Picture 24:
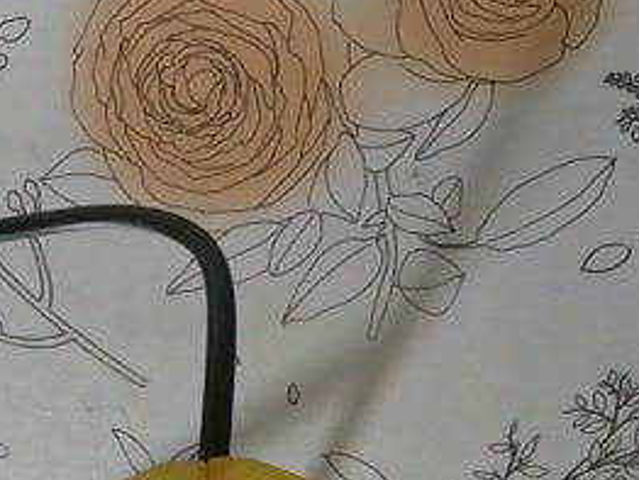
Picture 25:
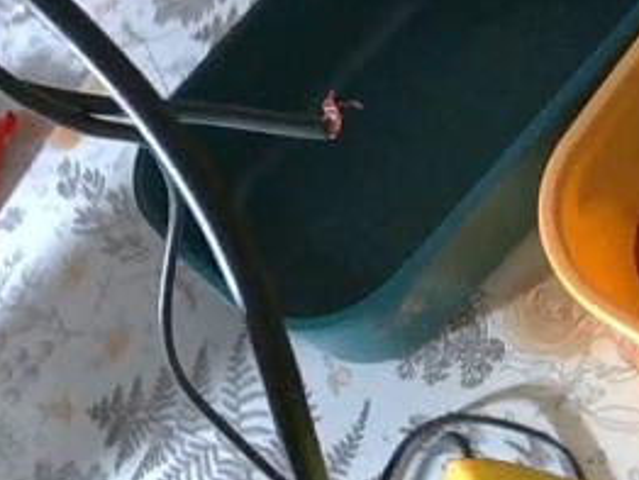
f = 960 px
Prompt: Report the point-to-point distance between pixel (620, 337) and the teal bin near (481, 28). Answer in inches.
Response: 6.6 inches.

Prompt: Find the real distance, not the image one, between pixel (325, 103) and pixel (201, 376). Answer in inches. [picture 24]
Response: 1.8 inches.

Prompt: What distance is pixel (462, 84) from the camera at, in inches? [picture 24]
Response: 5.1 inches.

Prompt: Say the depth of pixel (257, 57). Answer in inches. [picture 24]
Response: 5.1 inches.

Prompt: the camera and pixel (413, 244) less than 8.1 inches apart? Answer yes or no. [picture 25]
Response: No.

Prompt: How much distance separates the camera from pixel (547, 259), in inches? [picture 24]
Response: 5.3 inches.

